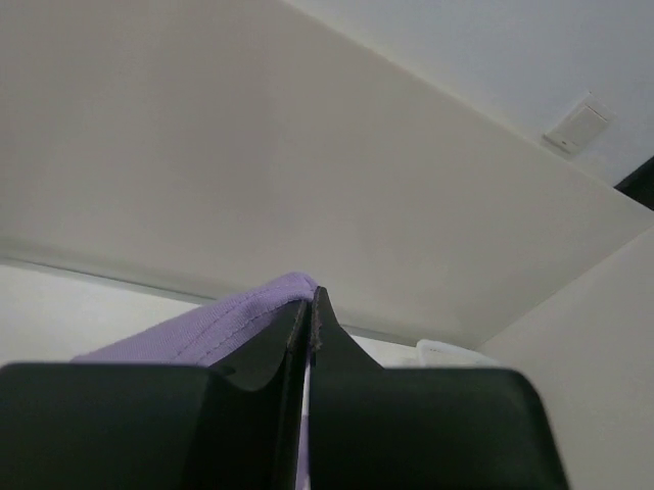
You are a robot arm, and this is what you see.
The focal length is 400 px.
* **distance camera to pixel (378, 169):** 0.615 meters
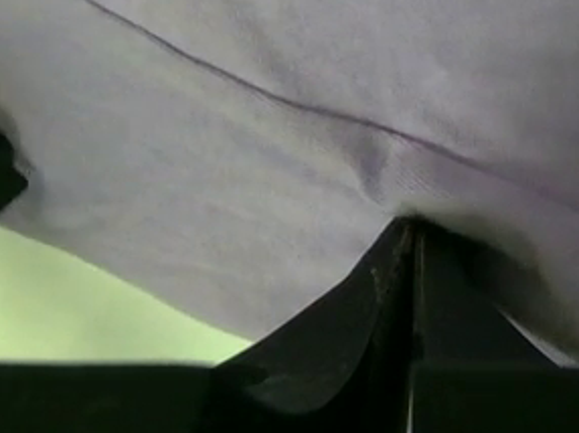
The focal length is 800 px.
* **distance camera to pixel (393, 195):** 0.135 meters
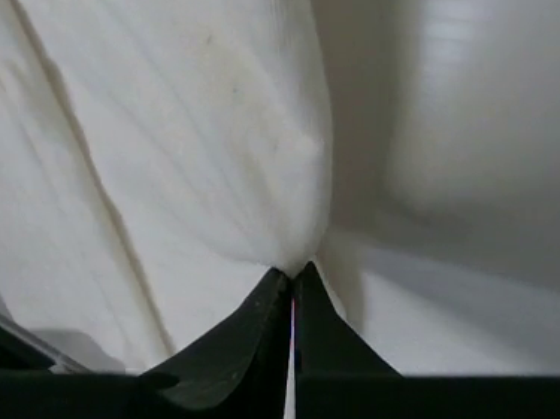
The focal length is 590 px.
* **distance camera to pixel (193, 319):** 0.245 meters
